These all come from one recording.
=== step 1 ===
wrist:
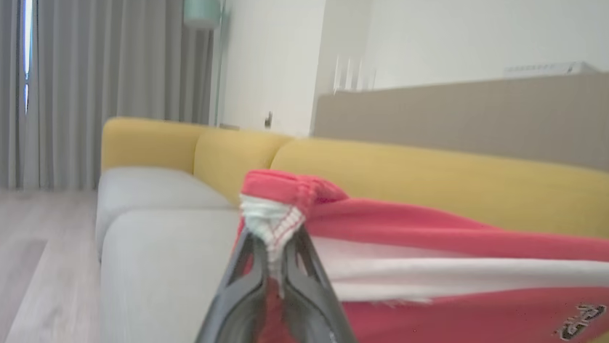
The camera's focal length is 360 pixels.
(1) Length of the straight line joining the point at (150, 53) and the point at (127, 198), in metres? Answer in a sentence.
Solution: The distance of the point at (150, 53) from the point at (127, 198) is about 2.08m.
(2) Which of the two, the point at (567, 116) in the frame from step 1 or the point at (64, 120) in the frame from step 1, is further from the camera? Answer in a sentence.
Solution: Comparing how far the point at (567, 116) in the frame from step 1 and the point at (64, 120) in the frame from step 1 are from the camera, the farther is the point at (64, 120) in the frame from step 1.
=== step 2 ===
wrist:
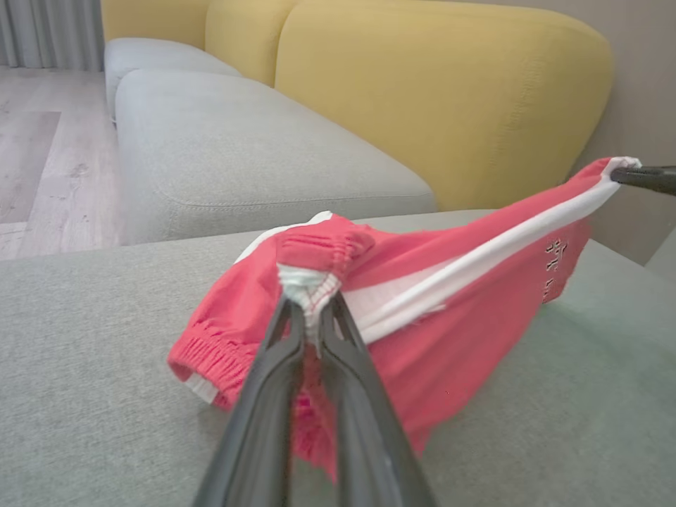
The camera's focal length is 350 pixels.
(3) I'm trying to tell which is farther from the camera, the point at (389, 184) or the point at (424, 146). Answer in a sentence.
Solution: Of the point at (389, 184) and the point at (424, 146), the more distant from the viewpoint is the point at (424, 146).
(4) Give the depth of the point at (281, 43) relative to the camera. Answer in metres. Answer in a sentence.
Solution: In camera coordinates, the point at (281, 43) has a depth of 1.37m.
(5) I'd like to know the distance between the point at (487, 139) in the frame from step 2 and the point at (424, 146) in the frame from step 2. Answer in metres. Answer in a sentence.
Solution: The point at (487, 139) in the frame from step 2 and the point at (424, 146) in the frame from step 2 sit about 0.14m from each other.
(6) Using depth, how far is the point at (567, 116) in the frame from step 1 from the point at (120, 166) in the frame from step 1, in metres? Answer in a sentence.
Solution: The actual distance between the point at (567, 116) in the frame from step 1 and the point at (120, 166) in the frame from step 1 is close to 2.31m.
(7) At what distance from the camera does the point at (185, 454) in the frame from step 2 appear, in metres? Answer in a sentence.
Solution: The camera sees the point at (185, 454) in the frame from step 2 at a depth of 0.15m.
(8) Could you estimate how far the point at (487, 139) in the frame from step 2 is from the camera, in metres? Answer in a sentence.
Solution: The range from the camera to the point at (487, 139) in the frame from step 2 is 0.69m.
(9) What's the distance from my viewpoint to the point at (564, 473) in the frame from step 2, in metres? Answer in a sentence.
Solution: The point at (564, 473) in the frame from step 2 appears at a camera distance of 0.19m.
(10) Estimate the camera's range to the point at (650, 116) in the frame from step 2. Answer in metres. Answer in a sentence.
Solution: The distance between the lens and the point at (650, 116) in the frame from step 2 is 0.72m.
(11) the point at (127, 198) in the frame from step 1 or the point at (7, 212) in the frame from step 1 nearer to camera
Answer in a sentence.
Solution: Weighing the point at (127, 198) in the frame from step 1 against the point at (7, 212) in the frame from step 1 for camera distance, the nearer is the point at (127, 198) in the frame from step 1.
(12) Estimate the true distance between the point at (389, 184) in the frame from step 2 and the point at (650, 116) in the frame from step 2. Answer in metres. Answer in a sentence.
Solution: The actual distance between the point at (389, 184) in the frame from step 2 and the point at (650, 116) in the frame from step 2 is close to 0.55m.
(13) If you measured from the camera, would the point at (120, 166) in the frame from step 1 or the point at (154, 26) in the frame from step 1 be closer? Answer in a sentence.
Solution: Of the point at (120, 166) in the frame from step 1 and the point at (154, 26) in the frame from step 1, the one in front from the camera's view is the point at (120, 166) in the frame from step 1.
